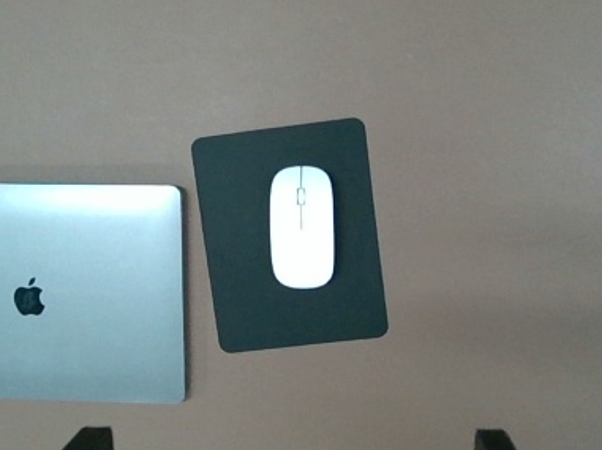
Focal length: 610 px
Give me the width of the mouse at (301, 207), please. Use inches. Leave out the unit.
2.2
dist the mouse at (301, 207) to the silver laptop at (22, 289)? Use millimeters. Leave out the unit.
281
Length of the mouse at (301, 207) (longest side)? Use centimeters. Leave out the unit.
11.2
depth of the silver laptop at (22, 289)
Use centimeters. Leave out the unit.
58.5
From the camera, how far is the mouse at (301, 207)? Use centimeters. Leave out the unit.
55.7
